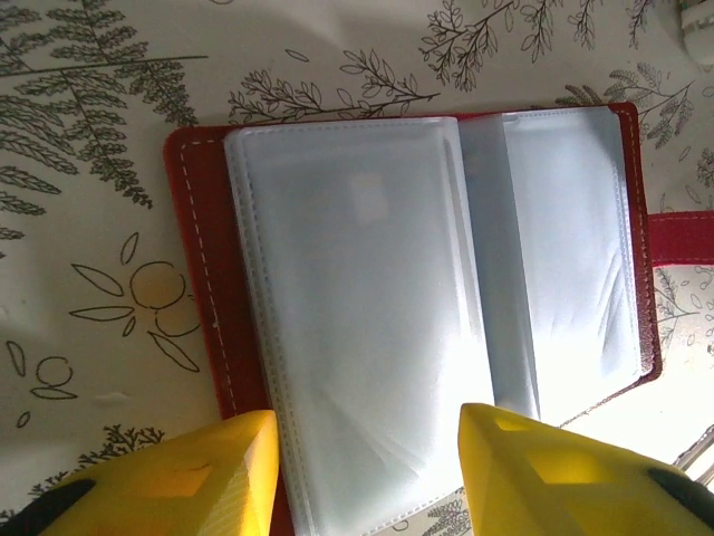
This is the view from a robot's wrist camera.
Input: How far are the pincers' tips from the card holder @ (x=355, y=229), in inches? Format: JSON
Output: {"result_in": 1.7}
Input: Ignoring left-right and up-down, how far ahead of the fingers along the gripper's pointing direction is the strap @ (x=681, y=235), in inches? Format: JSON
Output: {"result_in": 3.3}
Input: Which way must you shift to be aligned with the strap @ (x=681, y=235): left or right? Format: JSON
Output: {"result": "right"}
